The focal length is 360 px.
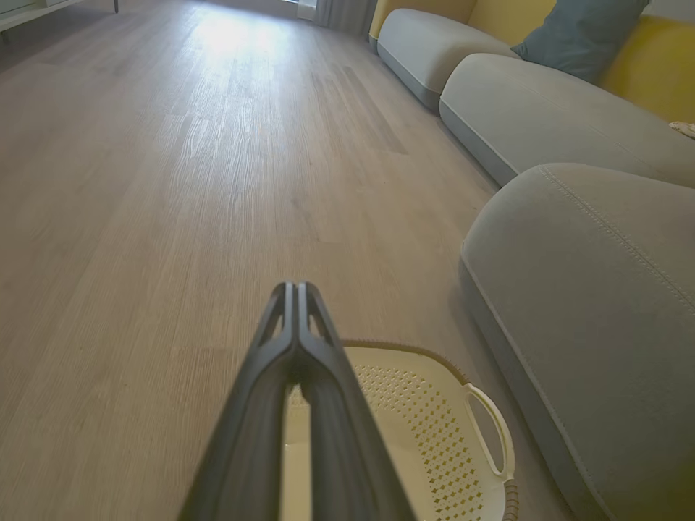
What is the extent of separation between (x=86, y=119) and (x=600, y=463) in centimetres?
139.0

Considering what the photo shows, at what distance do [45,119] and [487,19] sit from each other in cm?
249.5

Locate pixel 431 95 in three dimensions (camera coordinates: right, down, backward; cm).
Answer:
(41.7, -82.8, -180.4)

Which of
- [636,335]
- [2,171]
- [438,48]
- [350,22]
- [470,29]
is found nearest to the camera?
[636,335]

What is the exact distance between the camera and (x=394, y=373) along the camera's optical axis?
52.3 cm

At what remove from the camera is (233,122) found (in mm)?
1211

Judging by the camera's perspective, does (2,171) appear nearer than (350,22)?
Yes

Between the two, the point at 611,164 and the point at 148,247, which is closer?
the point at 148,247

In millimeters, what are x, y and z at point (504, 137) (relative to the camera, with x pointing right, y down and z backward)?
(546, -435, -1297)

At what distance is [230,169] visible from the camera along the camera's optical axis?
3.220 ft

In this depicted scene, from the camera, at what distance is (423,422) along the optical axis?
1.775ft

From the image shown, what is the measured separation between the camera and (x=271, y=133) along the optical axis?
3.999ft

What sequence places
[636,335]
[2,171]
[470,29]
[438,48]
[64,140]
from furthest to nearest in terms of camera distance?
1. [470,29]
2. [438,48]
3. [64,140]
4. [2,171]
5. [636,335]

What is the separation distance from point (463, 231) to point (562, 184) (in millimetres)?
487

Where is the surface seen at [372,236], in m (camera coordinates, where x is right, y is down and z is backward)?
(0.062, -0.061, -0.934)

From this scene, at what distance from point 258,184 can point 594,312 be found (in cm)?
79.2

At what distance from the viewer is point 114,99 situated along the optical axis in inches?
43.48

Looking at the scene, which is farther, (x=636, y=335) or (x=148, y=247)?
(x=148, y=247)

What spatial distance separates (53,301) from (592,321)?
821 mm

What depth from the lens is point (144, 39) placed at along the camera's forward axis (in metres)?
1.635

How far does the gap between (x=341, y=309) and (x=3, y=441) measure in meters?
0.548

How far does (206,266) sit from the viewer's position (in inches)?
27.46

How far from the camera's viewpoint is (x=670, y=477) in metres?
0.393
